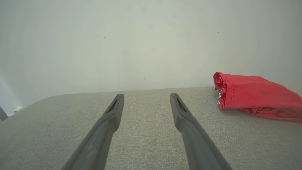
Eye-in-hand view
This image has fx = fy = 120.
In the real scene, the surface at (154, 162) and the garment near (254, 92) are separated by 278 mm, point to point.
In the real scene, the surface at (220, 35) and the surface at (253, 144) are separated by 501 mm, point to point.
In the real scene, the surface at (214, 53) and the surface at (47, 133) are separated by 724 mm, point to point.
In the real scene, the surface at (231, 56) and the surface at (107, 44) are separated by 649 mm, point to point.
The front-to-back separation from the surface at (253, 144) back to the surface at (107, 44) is 422 mm.
From the lens, the surface at (231, 56) is about 573 mm away.
The garment near (254, 92) is at a depth of 270 mm.
The camera is separated from the surface at (220, 35) by 546 mm.
